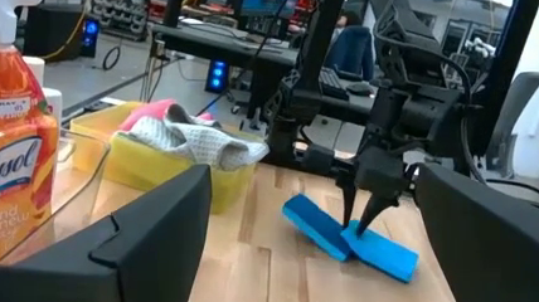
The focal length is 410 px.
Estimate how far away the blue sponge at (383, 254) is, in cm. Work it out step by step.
Physical size: about 9.8 cm
Opposite edges: (343, 232), (413, 270)
Size in the image = sqrt((413 - 343)^2 + (270 - 232)^2) = 80 px
Distance from the camera = focal length * physical size / size in the image = 410 * 9.8 / 80 = 50.2 cm
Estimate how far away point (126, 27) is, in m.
5.494
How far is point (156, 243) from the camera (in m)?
0.070
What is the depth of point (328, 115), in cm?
123.1
